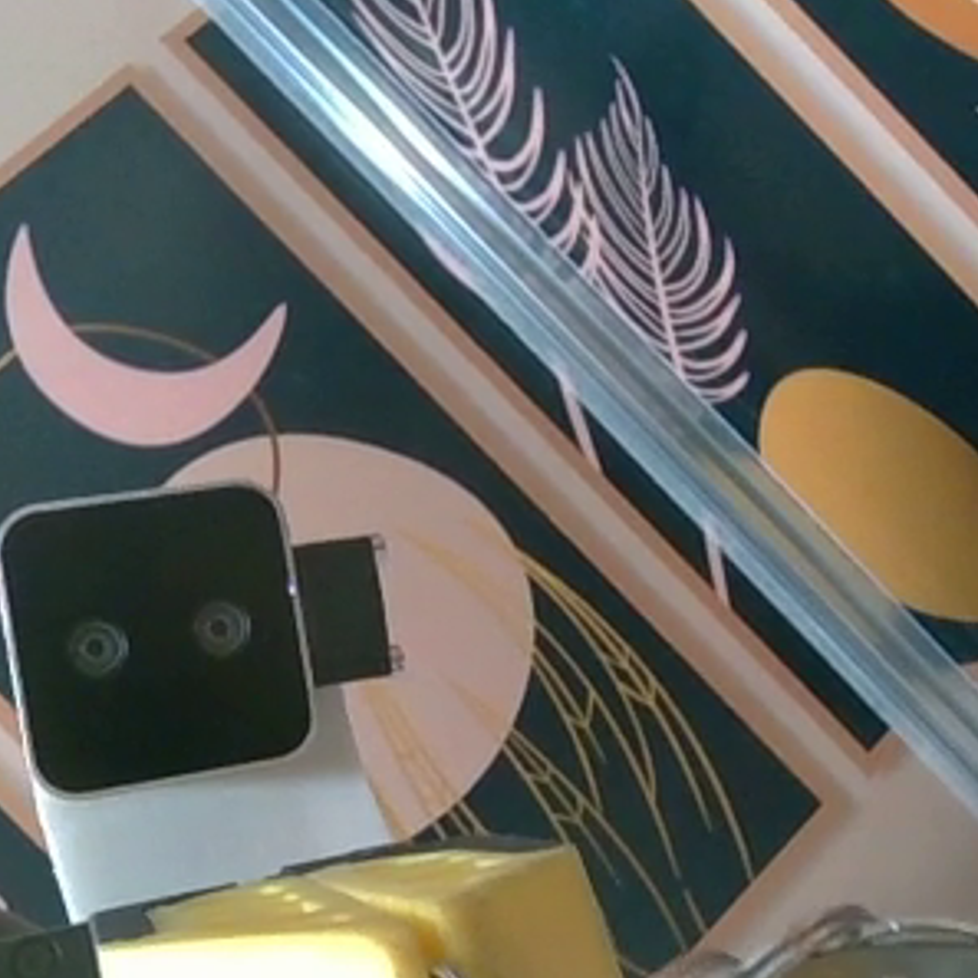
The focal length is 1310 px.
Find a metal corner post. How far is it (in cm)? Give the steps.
Location: (304, 51)
Edge pixels: (563, 378), (620, 323)
Span in the image = √((620 - 563)² + (378 - 323)²) = 79 px
Actual span ≈ 4.6 cm
Distance from the camera = focal length × actual span / span in the image = 1310 × 4.6 / 79 = 76.3 cm
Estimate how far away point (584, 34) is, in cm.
62.6
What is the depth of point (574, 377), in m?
0.794
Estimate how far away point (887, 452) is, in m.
0.685
